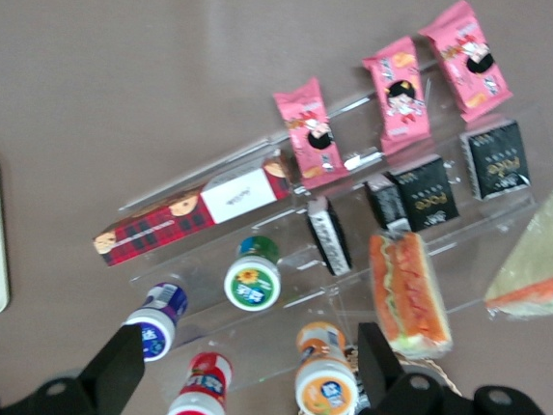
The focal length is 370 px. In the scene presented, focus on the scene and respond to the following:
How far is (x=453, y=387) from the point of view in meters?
0.58

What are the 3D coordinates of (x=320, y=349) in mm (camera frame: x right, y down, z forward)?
(43, 137, 360)

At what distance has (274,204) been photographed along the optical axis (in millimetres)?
491

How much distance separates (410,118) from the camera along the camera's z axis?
0.42m

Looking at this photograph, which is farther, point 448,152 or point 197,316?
point 197,316

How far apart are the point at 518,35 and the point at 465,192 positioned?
0.22 metres

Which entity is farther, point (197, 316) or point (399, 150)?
point (197, 316)

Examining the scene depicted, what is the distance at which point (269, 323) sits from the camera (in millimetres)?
498

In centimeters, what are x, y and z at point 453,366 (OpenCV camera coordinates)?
(27.8, 25.0, 58.5)

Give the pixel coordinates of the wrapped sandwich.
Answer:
(408,296)

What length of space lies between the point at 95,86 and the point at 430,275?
47.3 cm

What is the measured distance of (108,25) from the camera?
475 mm

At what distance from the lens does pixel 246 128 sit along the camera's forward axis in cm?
50.2

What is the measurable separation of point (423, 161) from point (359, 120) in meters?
0.13

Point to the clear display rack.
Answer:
(350,247)

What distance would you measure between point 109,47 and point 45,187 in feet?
0.73

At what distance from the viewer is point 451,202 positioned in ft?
1.30

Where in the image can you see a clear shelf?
(370,258)

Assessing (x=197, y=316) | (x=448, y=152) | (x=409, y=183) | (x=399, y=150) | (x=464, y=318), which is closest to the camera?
(x=409, y=183)

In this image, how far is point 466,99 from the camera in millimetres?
419
